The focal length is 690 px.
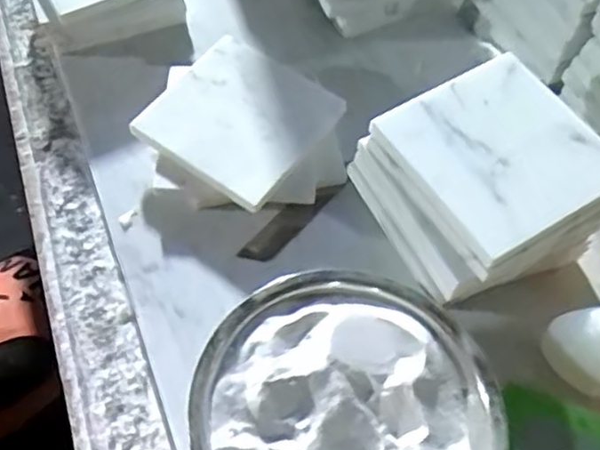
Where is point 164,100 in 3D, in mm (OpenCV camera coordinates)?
(-89, -82, 441)

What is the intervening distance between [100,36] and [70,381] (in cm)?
24.7

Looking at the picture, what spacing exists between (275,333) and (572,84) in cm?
24.9

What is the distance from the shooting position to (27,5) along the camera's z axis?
1.703 feet

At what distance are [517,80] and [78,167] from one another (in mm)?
284

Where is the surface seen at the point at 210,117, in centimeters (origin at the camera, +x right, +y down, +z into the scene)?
(-5.7, -6.8, 43.0)

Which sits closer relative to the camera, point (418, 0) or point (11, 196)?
point (418, 0)

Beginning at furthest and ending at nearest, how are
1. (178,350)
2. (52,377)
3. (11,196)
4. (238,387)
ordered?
(11,196) > (52,377) > (178,350) > (238,387)

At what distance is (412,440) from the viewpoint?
352mm

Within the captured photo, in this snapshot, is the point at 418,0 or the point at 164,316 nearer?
the point at 164,316

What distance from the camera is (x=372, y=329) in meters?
0.367

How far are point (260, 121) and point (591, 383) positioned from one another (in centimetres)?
24.1

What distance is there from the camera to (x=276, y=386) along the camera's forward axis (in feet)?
1.158

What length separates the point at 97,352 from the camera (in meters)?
0.401

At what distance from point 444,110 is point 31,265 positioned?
0.356m

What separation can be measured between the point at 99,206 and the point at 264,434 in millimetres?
189

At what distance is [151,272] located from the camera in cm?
41.5

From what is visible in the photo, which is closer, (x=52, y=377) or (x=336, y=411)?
(x=336, y=411)

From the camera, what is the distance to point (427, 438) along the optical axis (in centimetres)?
35.0

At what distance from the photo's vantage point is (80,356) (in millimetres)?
401

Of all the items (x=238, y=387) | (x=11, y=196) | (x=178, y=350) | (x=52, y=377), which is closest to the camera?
(x=238, y=387)

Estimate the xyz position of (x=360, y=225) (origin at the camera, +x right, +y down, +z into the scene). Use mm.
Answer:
(38, 0, 439)

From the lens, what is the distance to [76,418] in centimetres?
38.7
